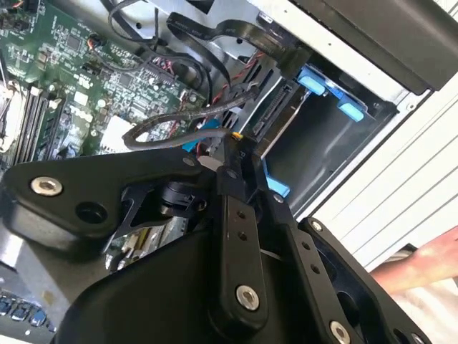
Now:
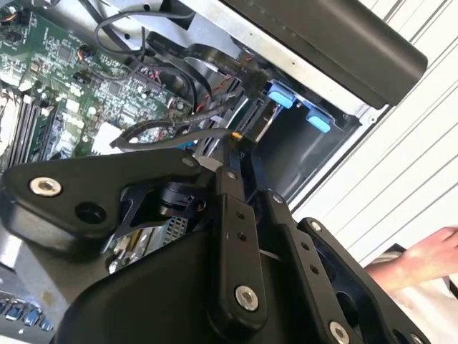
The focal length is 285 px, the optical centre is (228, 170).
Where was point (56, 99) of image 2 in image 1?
[64, 92]
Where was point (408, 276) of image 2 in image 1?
[420, 276]
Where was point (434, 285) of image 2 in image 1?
[443, 285]
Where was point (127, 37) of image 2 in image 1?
[139, 26]
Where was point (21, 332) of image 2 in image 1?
[27, 333]
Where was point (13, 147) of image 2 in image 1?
[19, 141]
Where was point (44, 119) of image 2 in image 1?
[52, 112]
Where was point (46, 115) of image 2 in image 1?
[53, 107]
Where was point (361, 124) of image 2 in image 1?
[398, 111]
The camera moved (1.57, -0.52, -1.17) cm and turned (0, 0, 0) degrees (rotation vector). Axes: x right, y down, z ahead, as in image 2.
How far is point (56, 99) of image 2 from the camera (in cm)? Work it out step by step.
Same point in image 1: (64, 92)
Lens distortion: small
Corrected for the turn = (64, 92) rotated by (0, 0, 0) degrees = (64, 92)
Shift in x = 64 - 56 = 8 px, too small to triangulate
Depth by eye ≈ 31.7 cm
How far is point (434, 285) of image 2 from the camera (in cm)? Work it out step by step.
Same point in image 1: (443, 285)
Lens distortion: small
Corrected for the turn = (443, 285) rotated by (0, 0, 0) degrees = (443, 285)
Shift in x = 443 - 434 = 9 px, too small to triangulate
Depth by eye ≈ 67.1 cm
